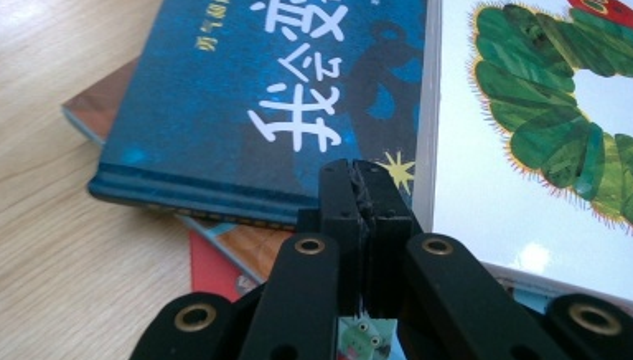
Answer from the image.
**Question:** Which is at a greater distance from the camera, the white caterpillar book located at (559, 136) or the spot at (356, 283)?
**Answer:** Looks like the white caterpillar book located at (559, 136).

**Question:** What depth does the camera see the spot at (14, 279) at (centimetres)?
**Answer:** 11.8 centimetres or so.

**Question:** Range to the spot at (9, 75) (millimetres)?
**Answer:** 149 millimetres.

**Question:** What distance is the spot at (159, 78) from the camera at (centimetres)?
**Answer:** Around 12.9 centimetres.

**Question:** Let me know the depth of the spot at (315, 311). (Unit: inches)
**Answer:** About 2.2 inches.

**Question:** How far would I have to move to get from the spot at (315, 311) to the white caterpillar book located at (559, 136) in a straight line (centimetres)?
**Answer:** approx 12.4 centimetres

